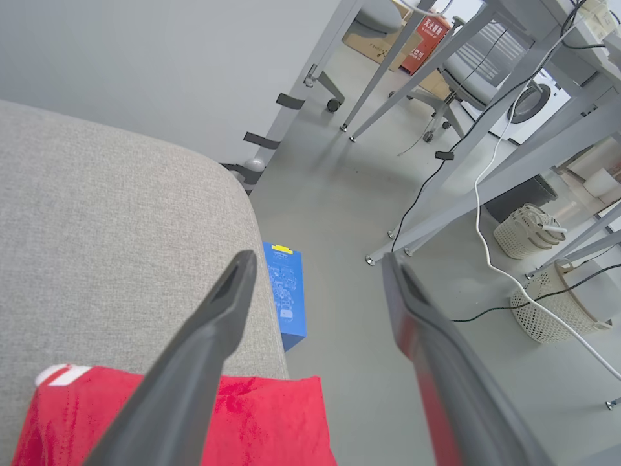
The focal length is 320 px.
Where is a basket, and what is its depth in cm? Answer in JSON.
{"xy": [523, 240], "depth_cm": 176.8}
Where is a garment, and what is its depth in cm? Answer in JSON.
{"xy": [267, 428], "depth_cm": 22.8}
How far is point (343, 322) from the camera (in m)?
0.914
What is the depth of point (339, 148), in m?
1.565
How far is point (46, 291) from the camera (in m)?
0.207
